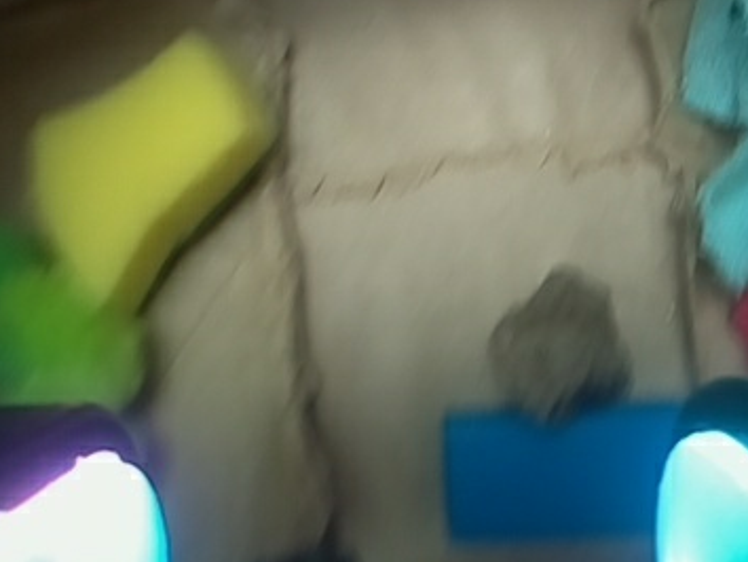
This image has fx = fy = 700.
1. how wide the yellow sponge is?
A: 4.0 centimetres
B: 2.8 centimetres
A
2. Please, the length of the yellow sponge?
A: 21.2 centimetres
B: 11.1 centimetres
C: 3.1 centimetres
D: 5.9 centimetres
D
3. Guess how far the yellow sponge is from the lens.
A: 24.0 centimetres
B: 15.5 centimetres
B
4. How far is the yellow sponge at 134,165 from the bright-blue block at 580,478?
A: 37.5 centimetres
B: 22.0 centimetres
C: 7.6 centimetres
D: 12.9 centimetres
D
